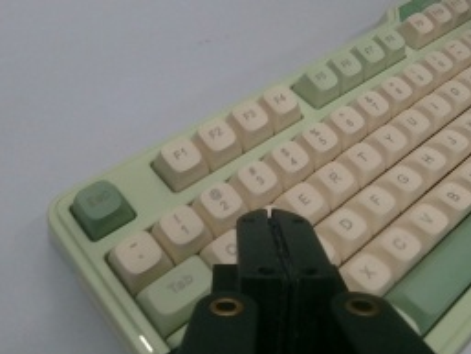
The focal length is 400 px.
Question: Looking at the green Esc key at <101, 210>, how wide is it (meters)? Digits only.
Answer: 0.018

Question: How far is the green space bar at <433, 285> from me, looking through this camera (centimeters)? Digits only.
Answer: 14.4

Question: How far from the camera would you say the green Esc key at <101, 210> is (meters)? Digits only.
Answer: 0.148

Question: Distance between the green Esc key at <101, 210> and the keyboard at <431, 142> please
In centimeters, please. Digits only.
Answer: 15.1

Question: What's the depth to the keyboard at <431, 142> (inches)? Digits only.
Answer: 7.3

